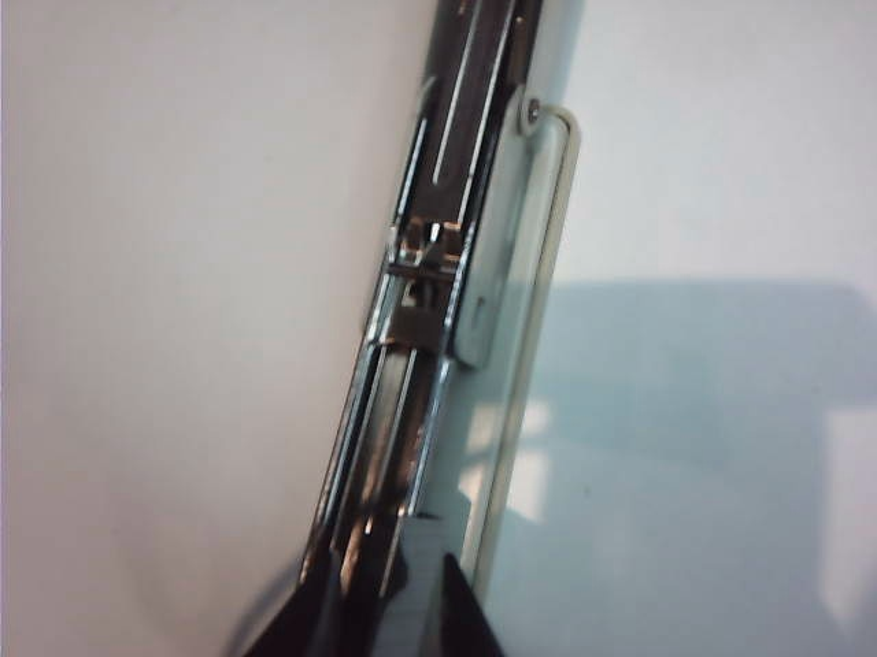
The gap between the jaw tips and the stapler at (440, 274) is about 4.8 centimetres.
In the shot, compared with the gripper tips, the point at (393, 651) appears lower.
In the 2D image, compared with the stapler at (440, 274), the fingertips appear lower.
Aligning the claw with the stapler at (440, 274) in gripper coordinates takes 0.7 centimetres to the right and 3.3 centimetres up.
